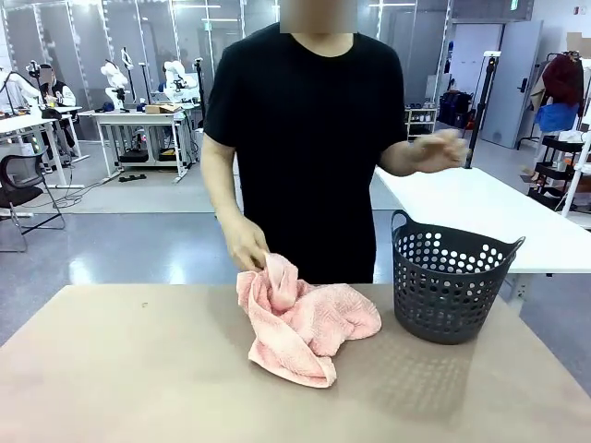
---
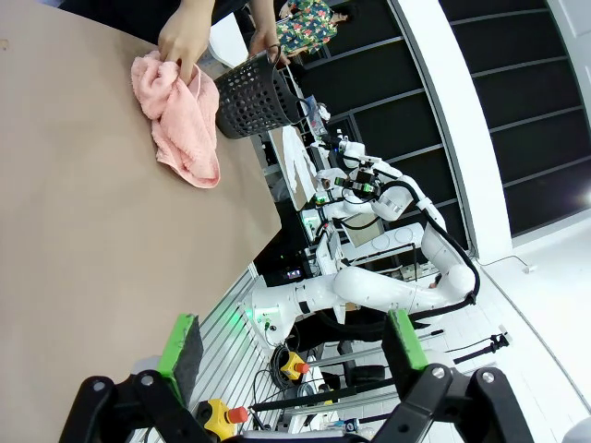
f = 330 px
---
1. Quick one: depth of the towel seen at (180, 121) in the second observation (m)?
About 0.58m
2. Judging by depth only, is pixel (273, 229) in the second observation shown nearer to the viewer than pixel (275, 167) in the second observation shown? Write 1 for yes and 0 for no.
1
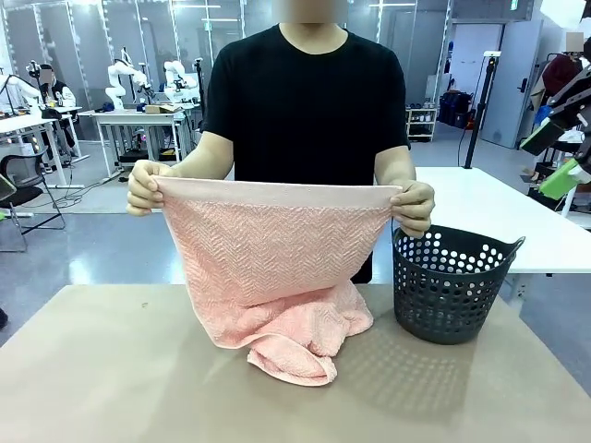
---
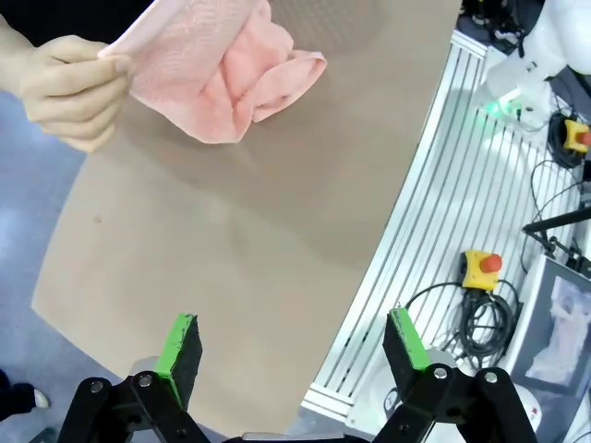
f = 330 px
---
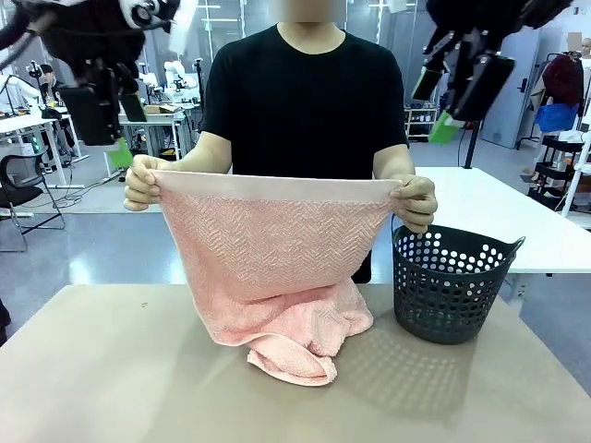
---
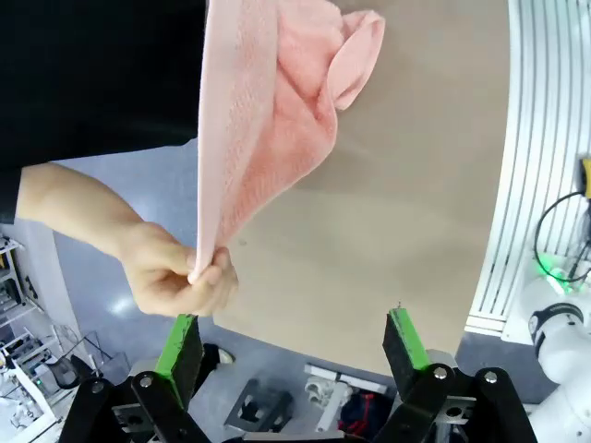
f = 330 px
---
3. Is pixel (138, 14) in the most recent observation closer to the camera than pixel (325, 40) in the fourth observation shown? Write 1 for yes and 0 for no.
1
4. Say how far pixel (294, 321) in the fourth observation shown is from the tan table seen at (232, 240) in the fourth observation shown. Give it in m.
About 0.18m
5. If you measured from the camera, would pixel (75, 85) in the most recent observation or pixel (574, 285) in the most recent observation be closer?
Pixel (75, 85) in the most recent observation
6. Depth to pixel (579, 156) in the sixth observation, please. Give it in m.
About 0.52m
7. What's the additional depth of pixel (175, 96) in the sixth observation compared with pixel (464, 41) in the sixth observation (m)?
About 0.18m
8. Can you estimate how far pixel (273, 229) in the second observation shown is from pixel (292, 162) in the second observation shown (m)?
About 1.18m
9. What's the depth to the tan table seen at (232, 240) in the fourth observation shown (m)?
About 0.58m
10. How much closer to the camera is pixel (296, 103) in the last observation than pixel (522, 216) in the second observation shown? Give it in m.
3.36m
